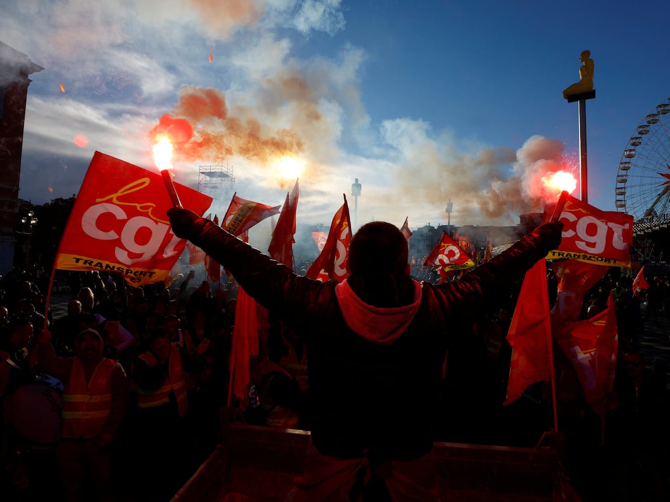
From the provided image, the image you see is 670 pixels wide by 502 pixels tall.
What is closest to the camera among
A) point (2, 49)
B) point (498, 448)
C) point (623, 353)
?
point (498, 448)

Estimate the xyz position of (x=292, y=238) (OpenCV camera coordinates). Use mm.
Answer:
(-845, -250, 7737)

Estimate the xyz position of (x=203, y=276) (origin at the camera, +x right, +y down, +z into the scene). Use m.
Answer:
(-8.50, 1.65, 25.07)

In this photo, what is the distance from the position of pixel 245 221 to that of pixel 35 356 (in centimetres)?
406

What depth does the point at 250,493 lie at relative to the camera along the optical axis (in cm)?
284

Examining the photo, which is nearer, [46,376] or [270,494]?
[270,494]

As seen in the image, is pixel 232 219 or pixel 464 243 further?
pixel 464 243

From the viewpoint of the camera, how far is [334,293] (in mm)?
1489

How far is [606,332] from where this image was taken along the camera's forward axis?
4.35 meters

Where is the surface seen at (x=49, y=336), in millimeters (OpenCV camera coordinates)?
(-3046, 916, 4192)

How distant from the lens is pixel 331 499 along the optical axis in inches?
56.0

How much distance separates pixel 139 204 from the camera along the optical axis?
3.85 metres

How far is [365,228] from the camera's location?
61.9 inches

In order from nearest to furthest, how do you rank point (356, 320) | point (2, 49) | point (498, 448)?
point (356, 320) → point (498, 448) → point (2, 49)

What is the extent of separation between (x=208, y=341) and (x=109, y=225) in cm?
271

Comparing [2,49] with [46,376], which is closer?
[46,376]

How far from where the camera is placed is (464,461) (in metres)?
2.75

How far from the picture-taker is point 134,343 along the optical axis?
20.6 ft

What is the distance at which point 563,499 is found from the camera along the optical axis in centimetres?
240

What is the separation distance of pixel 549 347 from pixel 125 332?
5.80 meters

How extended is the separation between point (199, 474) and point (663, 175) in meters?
45.3

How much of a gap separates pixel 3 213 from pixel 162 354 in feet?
79.8

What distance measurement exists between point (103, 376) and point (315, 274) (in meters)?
4.02
